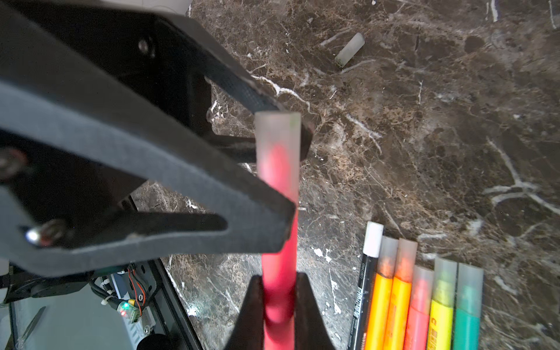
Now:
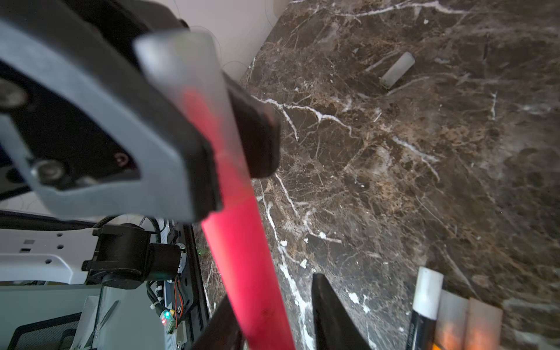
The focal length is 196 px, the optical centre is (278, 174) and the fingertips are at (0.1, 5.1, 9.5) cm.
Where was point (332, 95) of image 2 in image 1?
[289, 67]
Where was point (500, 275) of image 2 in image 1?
[417, 219]
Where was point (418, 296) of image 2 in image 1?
[367, 243]
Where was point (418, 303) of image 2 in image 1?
[366, 248]
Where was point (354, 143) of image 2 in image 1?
[312, 119]
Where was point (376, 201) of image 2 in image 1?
[333, 172]
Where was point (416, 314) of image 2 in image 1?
[366, 256]
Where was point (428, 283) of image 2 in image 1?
[373, 232]
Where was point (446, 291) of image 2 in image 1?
[385, 236]
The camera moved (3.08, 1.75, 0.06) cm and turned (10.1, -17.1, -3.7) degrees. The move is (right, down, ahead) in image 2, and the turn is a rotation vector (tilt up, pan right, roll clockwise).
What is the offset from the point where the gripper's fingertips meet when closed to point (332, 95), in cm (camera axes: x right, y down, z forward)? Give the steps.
Match in image 1: (289, 67)
Lens distortion: small
With the camera's turn undone = (289, 67) rotated by (-10.1, 17.1, 3.7) degrees = (353, 106)
Shift in x = 353 - 332 = 21 px
Pixels from centre = 353 - 278 = 75 px
Depth = (focal length · move right - pixels from centre · move ahead) / shift = (196 · 3.08 - 75 · 0.06) / 21 = (603.68 - 4.5) / 21 = 599.18 / 21 = 28.5 cm
Right of the camera ≈ 7.8 cm
Down from the camera ≈ -10.7 cm
Offset = (right, down, depth) - fingertips = (7.8, -10.7, 28.5) - (0.1, 5.1, 9.5) = (7.7, -15.8, 19.0) cm
Between the fingers? no
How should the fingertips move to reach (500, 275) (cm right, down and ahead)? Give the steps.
Match in image 1: (417, 219)
Lens distortion: small
With the camera's turn undone = (417, 219) rotated by (-10.1, 17.1, 3.7) degrees = (545, 297)
Shift in x = 545 - 500 = 45 px
Pixels from centre = 545 - 278 = 267 px
Depth = (focal length · move right - pixels from centre · move ahead) / shift = (196 · 3.08 - 267 · 0.06) / 45 = (603.68 - 16.02) / 45 = 587.66 / 45 = 13.1 cm
Right of the camera ≈ 14.8 cm
Down from the camera ≈ 6.3 cm
Offset = (right, down, depth) - fingertips = (14.8, 6.3, 13.1) - (0.1, 5.1, 9.5) = (14.7, 1.2, 3.6) cm
Between the fingers? no
